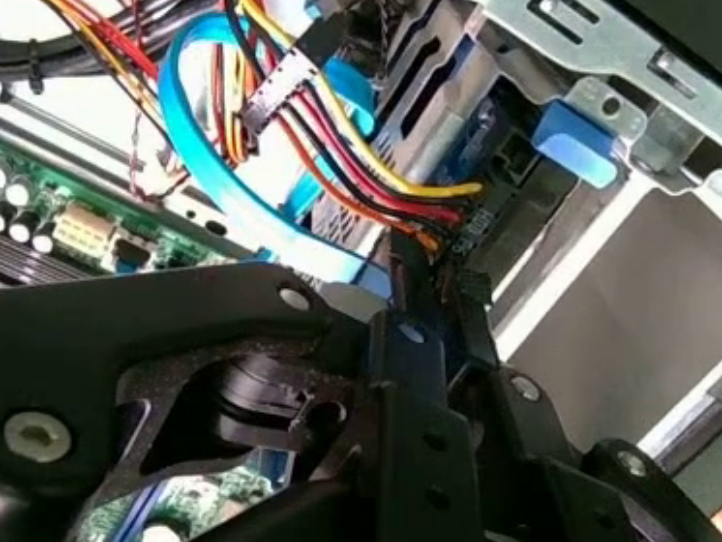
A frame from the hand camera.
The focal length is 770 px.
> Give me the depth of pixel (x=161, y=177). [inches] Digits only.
12.0
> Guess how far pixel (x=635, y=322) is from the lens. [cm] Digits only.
23.7
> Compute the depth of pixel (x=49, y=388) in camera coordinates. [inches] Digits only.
2.9
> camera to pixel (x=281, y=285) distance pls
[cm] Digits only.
11.4
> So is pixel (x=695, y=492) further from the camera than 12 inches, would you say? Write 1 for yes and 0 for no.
0
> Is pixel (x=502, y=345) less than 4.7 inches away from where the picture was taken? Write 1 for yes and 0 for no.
0
